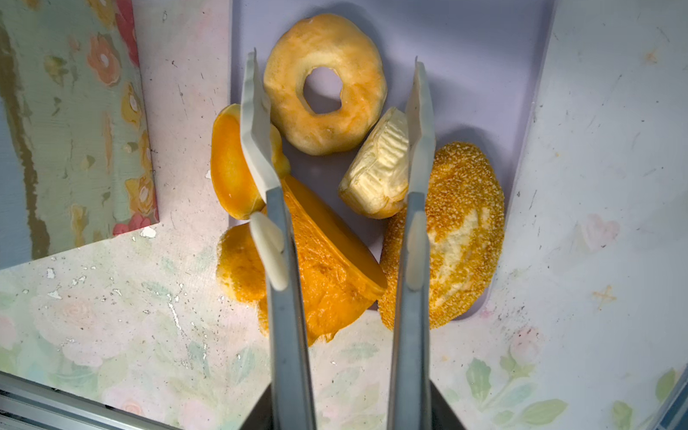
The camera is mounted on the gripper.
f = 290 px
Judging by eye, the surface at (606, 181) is 0.275 m from the camera.
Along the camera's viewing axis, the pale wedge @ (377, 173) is 0.204 m out.
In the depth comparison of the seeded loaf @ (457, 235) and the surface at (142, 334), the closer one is the seeded loaf @ (457, 235).
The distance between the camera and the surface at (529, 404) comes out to 0.319 m.
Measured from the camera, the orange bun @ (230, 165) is 0.243 m away.
